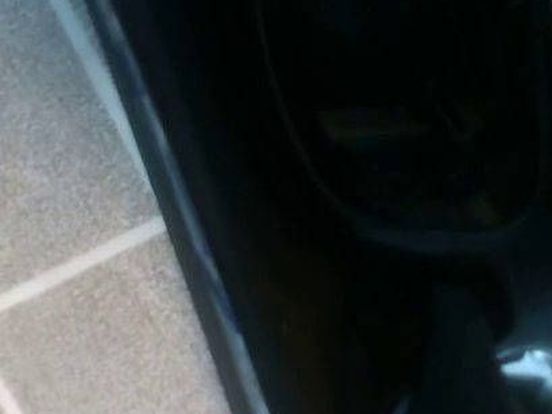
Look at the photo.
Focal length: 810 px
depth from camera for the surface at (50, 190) Close to 5.4 in.
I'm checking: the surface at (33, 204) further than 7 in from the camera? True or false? False.
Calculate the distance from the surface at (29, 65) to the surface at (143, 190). Around 1.1 in.
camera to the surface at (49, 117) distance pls Around 5.4 in.
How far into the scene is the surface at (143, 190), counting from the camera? Around 5.5 in.
